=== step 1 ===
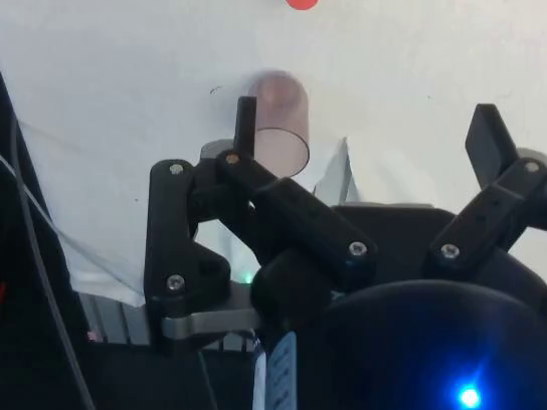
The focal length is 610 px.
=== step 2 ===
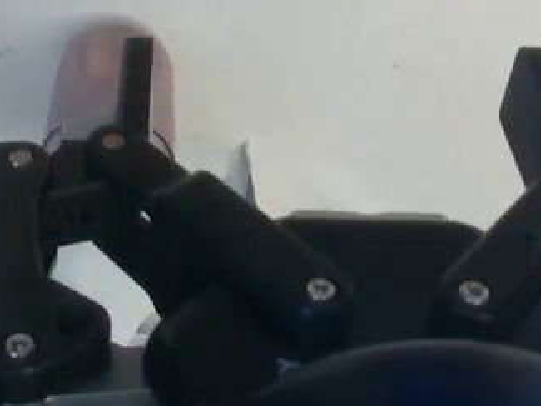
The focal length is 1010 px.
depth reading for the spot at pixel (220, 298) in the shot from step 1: 15.1 cm
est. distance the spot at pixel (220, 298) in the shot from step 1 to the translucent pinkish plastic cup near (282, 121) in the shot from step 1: 43.3 cm
